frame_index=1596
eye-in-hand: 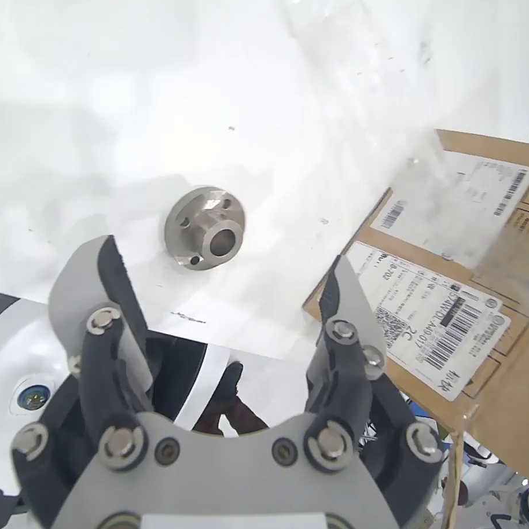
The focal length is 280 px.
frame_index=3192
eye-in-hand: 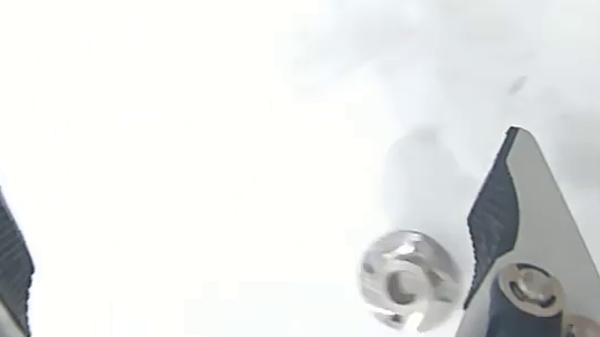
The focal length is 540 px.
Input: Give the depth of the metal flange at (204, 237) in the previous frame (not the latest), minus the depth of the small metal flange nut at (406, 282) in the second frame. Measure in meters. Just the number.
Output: -0.138
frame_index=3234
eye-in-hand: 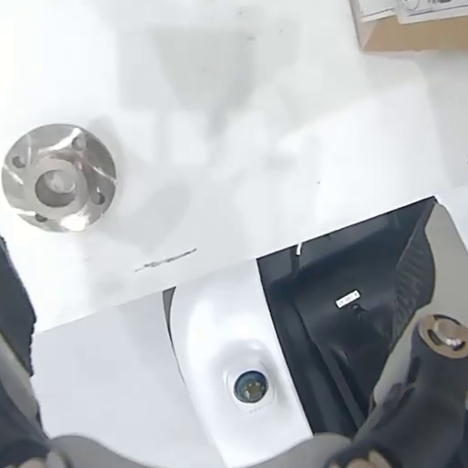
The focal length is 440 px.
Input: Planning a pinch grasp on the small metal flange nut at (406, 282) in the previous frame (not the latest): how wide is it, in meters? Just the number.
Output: 0.056
